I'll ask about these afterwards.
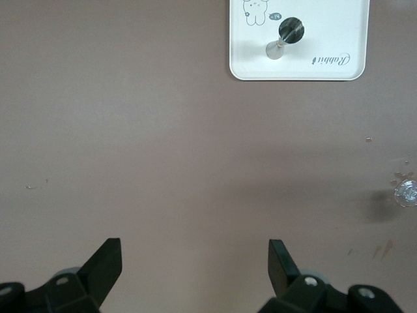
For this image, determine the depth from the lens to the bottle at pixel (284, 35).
45.7 cm.

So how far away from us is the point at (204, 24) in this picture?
56.4 cm.

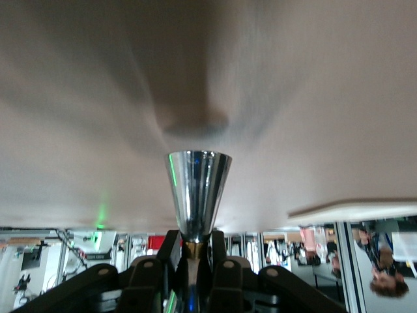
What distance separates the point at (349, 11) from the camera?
7.4 cm.

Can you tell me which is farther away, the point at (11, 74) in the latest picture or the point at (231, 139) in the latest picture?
The point at (231, 139) in the latest picture.

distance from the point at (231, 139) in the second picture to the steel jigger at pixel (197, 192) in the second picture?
5.2 cm.

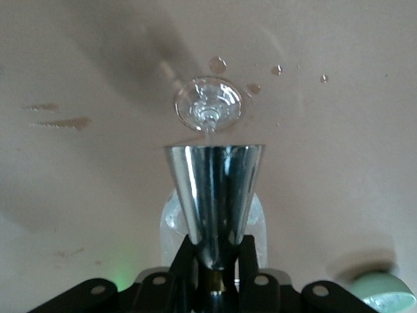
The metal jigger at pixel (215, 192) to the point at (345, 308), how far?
5.8 cm.

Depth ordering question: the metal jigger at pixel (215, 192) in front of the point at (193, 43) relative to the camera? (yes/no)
Yes.

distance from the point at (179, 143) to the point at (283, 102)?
12.6 cm.

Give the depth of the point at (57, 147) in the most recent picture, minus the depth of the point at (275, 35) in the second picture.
31.0 cm.

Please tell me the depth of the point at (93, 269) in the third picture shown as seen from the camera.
60.3 cm.

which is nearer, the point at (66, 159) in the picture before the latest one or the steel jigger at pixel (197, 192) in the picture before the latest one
The steel jigger at pixel (197, 192) in the picture before the latest one.

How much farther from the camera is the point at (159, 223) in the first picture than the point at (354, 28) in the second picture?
53.9 cm.

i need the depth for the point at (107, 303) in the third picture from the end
64.4 cm.

